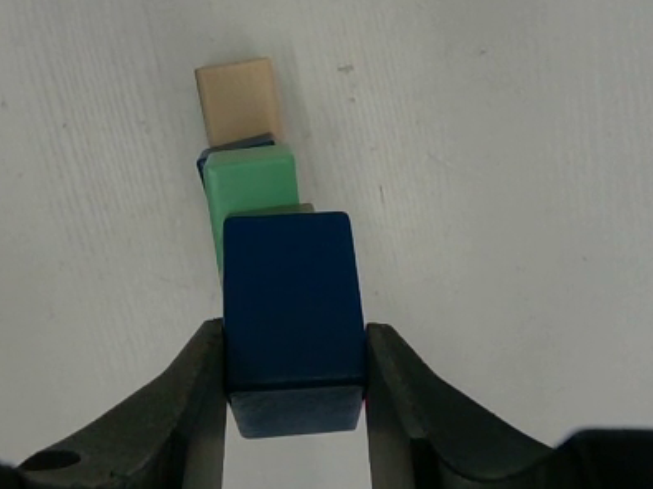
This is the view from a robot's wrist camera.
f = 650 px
Query: In this picture, how far from the camera is the dark blue block seen at <290, 299>? Tell me briefly.
Result: Estimated at 14 centimeters.
Query: What's the z-distance of the green block seen at <250, 182> from the camera? Answer in a sentence.
Result: I'd say 21 centimeters.
Query: Please report the distance between the lens and point <200, 45>. Answer in a sentence.
Result: It's roughly 29 centimeters from the lens.
Query: Which is more close to camera, point <374, 119> or point <290, 283>? Answer in a sentence.
Result: The closer one is point <290, 283>.
Query: dist the dark blue block seen at <290, 299> to point <435, 128>? Answer in a sentence.
Result: That's roughly 19 centimeters.
Query: Distance of point <435, 128> from the lens? Answer in a sentence.
Result: It's 31 centimeters away.
Query: Is point <392, 185> in excess of 40 centimeters from the lens? Answer yes or no.
Result: No
Query: Check whether the distance from the camera to point <625, 213> is below 40 centimeters. Answer yes or no.
Result: Yes
